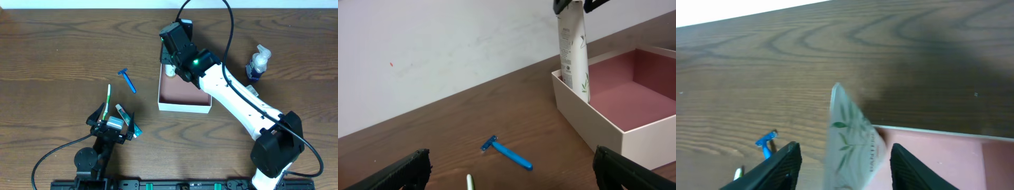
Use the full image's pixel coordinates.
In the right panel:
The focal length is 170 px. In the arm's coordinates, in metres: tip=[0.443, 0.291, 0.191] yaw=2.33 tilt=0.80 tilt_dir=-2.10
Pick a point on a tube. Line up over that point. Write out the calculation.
Tube: pixel (853, 140)
Where the gripper would land: (845, 156)
Offset right in the picture ≈ 0.002 m
Offset up in the picture ≈ 0.009 m
Picture right, in the arm's axes = (cos(yaw), sin(yaw)) = (cos(2.33), sin(2.33)) = (-0.688, 0.725)
Picture up, in the arm's axes = (-sin(yaw), cos(yaw)) = (-0.725, -0.688)
Move = offset right · picture right + offset up · picture up = 0.002 · (-0.688, 0.725) + 0.009 · (-0.725, -0.688) = (-0.008, -0.005) m
Goal = tip + move = (0.443, 0.291) + (-0.008, -0.005) = (0.435, 0.286) m
Distance to move = √((-0.008)² + (-0.005)²) = 0.009 m
Already lined up (within 0.02 m)? 0.009 < 0.02, so yes
